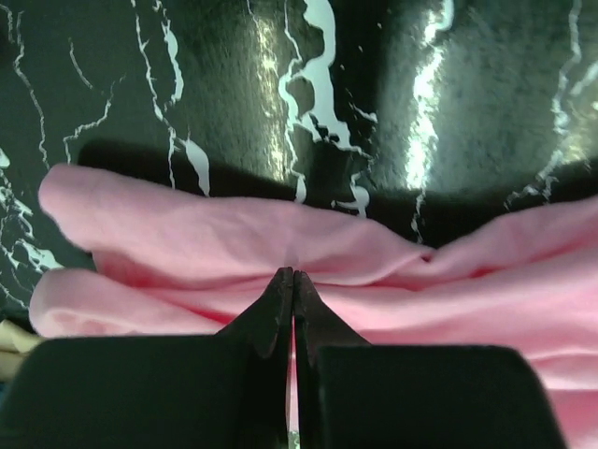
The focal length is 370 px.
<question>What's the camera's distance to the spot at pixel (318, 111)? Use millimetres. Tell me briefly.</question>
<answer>Maybe 133 millimetres.</answer>
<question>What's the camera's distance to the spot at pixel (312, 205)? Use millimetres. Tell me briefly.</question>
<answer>Maybe 159 millimetres.</answer>
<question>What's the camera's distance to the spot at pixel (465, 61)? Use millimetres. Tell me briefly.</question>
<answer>Maybe 116 millimetres.</answer>
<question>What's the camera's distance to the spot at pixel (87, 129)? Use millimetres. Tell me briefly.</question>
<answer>Maybe 152 millimetres.</answer>
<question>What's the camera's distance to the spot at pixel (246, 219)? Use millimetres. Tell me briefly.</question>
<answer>Maybe 152 millimetres.</answer>
